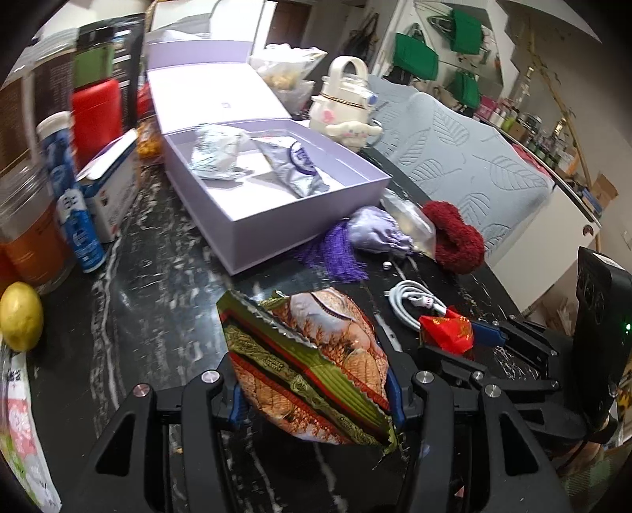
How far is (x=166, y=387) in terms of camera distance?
0.418ft

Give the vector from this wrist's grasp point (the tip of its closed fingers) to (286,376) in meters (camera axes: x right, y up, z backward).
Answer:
(-0.009, 0.000, 0.059)

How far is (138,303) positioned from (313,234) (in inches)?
7.19

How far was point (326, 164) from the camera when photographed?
0.357m

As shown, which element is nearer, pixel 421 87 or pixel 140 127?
pixel 140 127

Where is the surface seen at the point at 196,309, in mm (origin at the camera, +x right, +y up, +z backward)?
(-93, -33, -173)

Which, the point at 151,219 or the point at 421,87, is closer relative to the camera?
the point at 151,219

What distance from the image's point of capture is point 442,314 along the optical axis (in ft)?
0.734

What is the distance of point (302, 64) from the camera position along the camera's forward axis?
1.370ft

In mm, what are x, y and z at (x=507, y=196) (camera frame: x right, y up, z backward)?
(415, 151, -383)

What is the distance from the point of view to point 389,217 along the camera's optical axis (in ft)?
0.861

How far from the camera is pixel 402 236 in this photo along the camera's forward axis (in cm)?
25.0

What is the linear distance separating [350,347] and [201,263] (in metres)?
0.173

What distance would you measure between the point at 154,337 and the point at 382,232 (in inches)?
9.21

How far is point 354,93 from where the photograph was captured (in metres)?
0.294

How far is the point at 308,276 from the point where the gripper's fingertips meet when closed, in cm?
9.7

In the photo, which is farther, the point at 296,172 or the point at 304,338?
the point at 296,172

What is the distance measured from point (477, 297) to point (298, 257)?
241 millimetres

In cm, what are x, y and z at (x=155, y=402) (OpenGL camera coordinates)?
(-5.6, -4.8, -6.2)

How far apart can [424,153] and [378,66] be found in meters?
1.625

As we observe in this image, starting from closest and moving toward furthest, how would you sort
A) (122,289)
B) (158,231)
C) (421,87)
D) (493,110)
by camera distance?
(122,289), (158,231), (493,110), (421,87)

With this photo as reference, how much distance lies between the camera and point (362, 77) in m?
0.316

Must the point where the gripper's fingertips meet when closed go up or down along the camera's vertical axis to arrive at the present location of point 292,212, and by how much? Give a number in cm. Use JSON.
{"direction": "up", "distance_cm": 8.2}

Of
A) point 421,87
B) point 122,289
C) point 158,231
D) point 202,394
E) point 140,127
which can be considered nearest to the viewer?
point 202,394

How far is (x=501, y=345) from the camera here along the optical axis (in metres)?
0.146

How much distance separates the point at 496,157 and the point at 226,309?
0.631 metres

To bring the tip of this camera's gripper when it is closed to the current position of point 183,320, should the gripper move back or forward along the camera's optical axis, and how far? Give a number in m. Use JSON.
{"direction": "forward", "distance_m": 0.034}
